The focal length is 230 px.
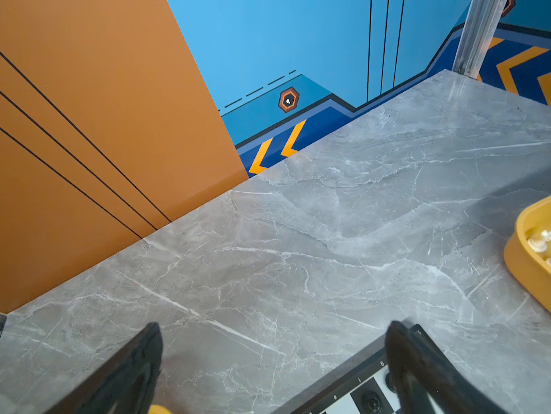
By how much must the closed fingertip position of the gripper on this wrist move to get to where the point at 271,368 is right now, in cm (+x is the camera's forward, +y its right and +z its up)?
(21.2, -0.4, -14.8)

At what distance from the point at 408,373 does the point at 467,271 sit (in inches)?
12.21

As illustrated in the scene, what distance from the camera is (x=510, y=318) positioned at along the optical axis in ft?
0.894

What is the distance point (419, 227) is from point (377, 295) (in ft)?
0.404

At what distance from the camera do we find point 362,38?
0.442m

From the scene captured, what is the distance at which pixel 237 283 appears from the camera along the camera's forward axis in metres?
0.386

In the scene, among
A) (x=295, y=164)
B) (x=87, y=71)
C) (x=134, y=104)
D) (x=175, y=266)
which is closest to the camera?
(x=87, y=71)

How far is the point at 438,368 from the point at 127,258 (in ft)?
1.792

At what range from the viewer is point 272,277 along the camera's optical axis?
0.377 m

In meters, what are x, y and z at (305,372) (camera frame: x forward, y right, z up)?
(0.295, 0.038, -0.194)

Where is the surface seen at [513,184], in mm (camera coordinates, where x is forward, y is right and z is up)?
(360, 369, 33)

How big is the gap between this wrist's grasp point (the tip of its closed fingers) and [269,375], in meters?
0.259

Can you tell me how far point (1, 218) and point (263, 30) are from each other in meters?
0.520

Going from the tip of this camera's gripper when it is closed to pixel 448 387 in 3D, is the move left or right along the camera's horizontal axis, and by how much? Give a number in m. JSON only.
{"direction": "right", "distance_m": 0.048}

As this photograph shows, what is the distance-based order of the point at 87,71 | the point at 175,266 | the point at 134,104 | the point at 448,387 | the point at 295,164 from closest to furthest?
1. the point at 448,387
2. the point at 87,71
3. the point at 134,104
4. the point at 175,266
5. the point at 295,164

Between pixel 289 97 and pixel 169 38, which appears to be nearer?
pixel 169 38

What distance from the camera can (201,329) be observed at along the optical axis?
0.359 metres

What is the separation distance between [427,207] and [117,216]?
0.572 meters

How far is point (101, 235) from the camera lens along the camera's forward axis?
48.0cm

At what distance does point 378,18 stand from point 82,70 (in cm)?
49.6

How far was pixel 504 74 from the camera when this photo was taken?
520 millimetres

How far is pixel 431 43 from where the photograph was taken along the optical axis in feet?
1.689

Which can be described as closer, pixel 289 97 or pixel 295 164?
pixel 289 97

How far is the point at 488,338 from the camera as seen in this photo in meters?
0.268

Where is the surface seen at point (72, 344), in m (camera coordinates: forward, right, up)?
(0.403, -0.350, -0.221)

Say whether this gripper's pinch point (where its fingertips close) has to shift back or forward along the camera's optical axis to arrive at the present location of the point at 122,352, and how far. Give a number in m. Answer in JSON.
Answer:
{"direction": "back", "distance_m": 0.018}

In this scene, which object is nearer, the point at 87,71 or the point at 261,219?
the point at 87,71
